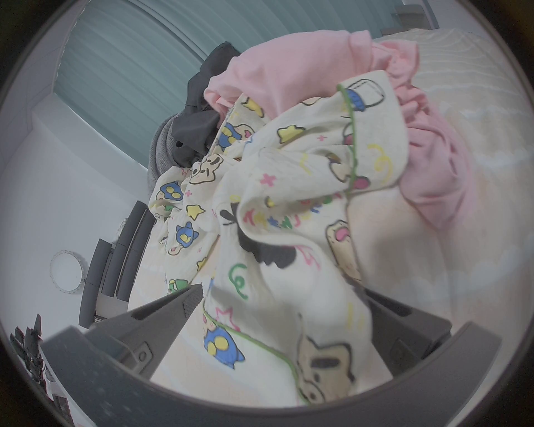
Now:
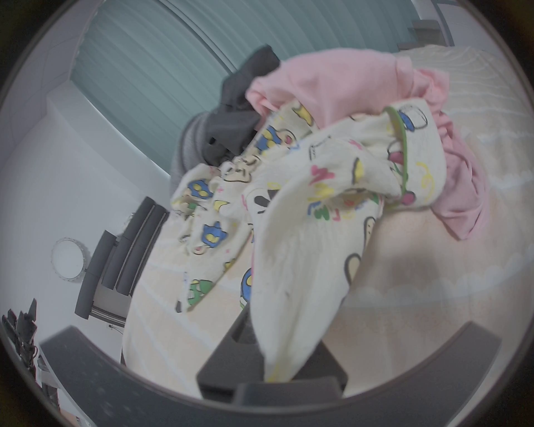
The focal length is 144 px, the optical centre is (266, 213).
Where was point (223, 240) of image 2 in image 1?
[194, 240]
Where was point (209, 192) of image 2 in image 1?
[181, 193]
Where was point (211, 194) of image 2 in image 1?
[182, 196]
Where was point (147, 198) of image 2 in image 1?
[138, 202]
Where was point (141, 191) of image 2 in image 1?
[132, 196]
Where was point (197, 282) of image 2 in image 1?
[173, 282]
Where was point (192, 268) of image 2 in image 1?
[168, 268]
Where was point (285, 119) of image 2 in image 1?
[240, 114]
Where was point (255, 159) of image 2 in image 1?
[218, 157]
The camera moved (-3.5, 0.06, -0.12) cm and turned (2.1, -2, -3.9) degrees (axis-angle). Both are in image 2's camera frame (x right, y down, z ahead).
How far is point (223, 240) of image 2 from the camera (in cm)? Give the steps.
Same point in image 1: (194, 240)
Lens distortion: too large to triangulate
Depth ≈ 18.0 cm
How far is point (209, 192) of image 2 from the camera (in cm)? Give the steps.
Same point in image 1: (181, 193)
Lens distortion: too large to triangulate
Depth ≈ 21.6 cm
